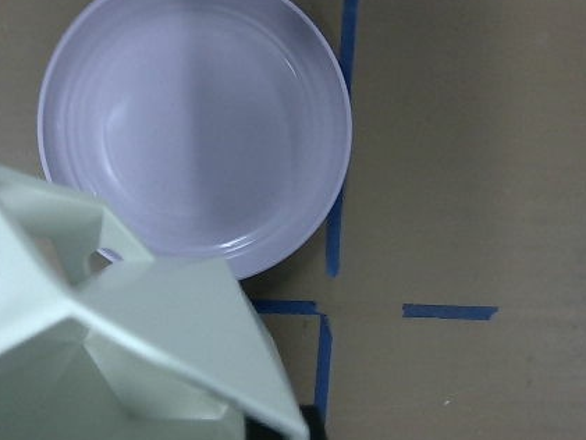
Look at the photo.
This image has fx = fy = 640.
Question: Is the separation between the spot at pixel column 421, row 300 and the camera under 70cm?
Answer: Yes

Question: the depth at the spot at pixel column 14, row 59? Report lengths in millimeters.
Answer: 359

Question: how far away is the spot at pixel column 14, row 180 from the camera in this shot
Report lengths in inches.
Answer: 5.6

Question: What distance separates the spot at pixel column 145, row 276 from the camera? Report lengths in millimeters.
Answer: 153

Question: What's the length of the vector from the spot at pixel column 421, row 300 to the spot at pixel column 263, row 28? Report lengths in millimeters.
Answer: 196

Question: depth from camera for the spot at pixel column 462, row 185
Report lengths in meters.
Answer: 0.411

